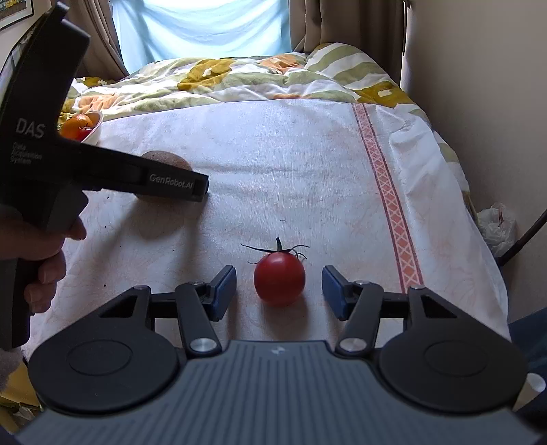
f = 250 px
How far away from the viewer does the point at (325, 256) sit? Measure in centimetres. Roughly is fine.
18 cm.
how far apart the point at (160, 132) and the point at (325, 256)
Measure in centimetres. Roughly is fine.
28 cm.
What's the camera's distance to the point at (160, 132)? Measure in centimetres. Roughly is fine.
32 cm.
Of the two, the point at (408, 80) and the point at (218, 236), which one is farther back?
The point at (408, 80).
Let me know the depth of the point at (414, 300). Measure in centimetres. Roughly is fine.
8 cm.
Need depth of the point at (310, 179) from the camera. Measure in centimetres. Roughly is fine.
24 cm.
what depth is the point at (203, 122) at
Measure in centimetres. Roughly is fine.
33 cm.
